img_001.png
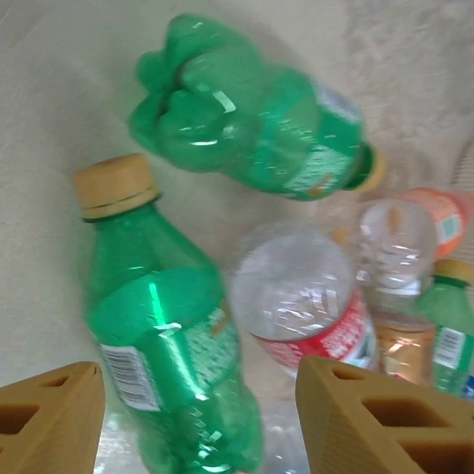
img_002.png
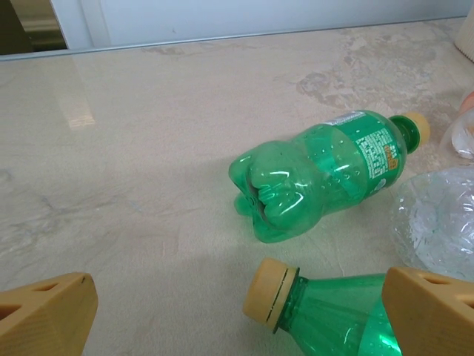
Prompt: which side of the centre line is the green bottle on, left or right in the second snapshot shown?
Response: right

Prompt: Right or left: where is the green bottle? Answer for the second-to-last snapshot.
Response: left

